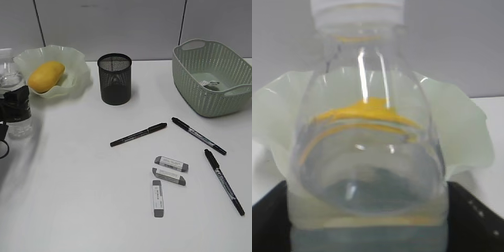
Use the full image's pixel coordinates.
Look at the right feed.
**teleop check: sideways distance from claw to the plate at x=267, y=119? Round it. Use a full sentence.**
Lining my fingers up with the plate at x=267, y=119 takes a sideways move of 9 cm to the left.

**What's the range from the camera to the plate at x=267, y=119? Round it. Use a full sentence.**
Measured from the camera, the plate at x=267, y=119 is 26 cm away.

